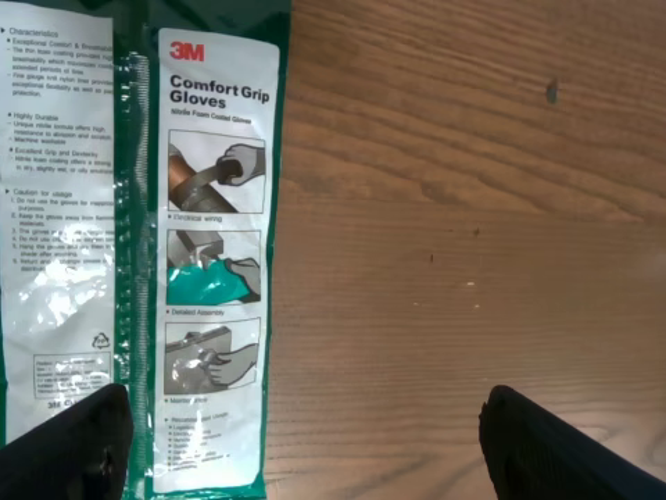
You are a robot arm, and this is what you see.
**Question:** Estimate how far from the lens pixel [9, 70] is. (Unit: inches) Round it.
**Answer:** That's 7 inches.

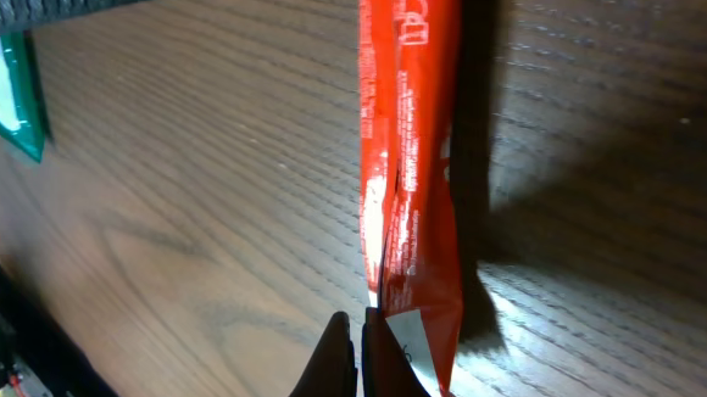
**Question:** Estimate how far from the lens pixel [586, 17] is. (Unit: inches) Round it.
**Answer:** That's 3 inches.

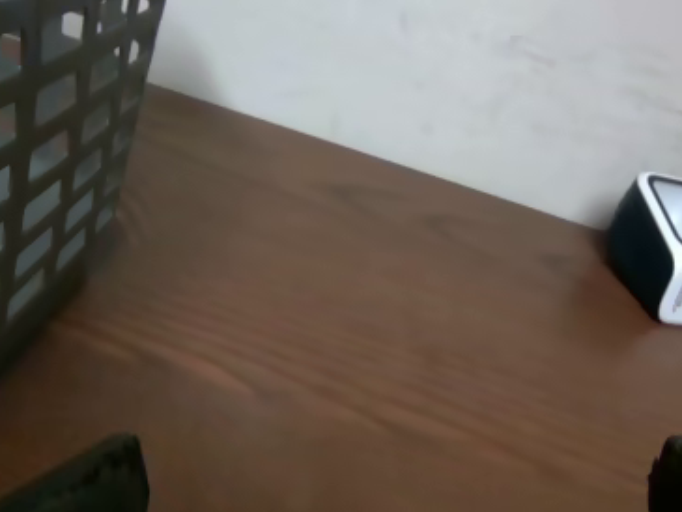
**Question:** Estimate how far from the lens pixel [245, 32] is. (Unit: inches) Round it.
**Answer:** That's 23 inches.

